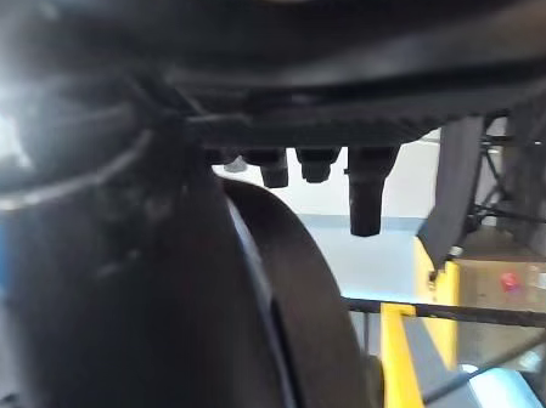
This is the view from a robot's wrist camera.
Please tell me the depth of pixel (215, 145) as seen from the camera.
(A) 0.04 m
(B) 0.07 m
(B) 0.07 m
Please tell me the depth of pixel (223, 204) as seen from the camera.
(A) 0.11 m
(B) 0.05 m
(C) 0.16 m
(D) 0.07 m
(D) 0.07 m
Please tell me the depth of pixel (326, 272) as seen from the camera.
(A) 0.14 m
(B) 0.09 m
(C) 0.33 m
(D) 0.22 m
(B) 0.09 m
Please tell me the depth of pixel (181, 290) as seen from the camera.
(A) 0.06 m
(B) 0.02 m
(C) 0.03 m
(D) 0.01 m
(A) 0.06 m
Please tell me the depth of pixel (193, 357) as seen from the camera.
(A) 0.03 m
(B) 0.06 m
(B) 0.06 m
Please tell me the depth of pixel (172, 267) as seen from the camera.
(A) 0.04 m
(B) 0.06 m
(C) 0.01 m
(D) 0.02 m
(B) 0.06 m
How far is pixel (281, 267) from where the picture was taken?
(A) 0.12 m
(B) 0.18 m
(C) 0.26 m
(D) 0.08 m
(D) 0.08 m
